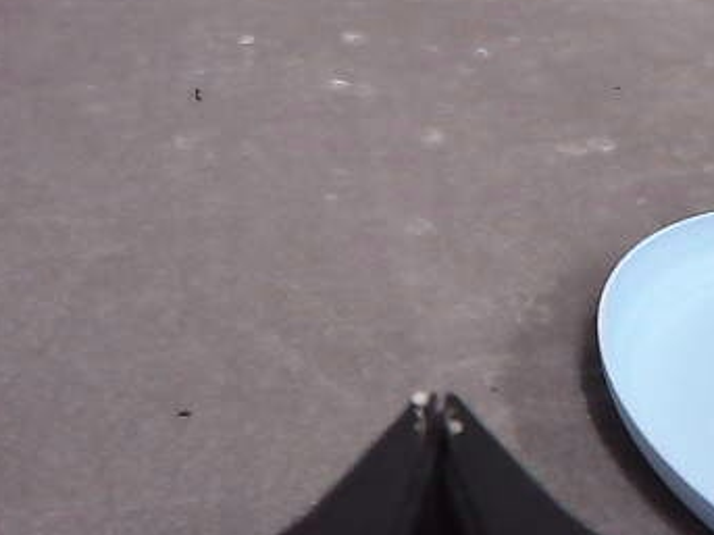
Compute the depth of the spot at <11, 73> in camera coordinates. about 533 millimetres
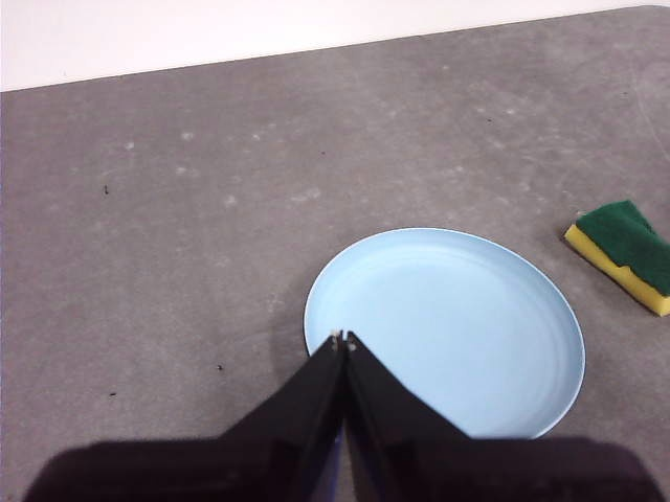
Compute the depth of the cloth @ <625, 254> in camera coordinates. about 403 millimetres
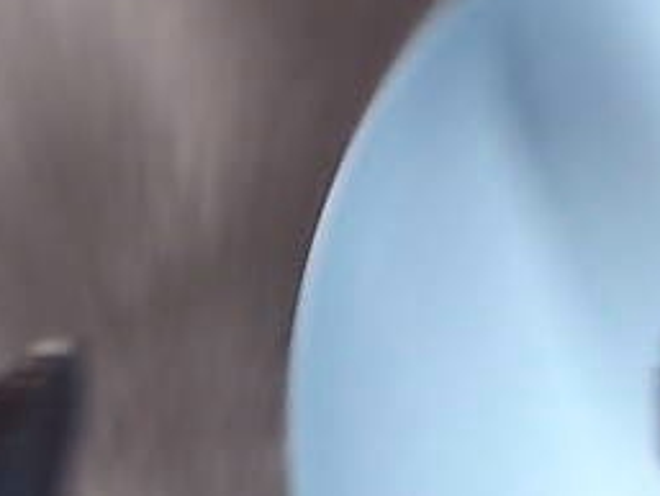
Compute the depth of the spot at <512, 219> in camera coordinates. about 244 millimetres
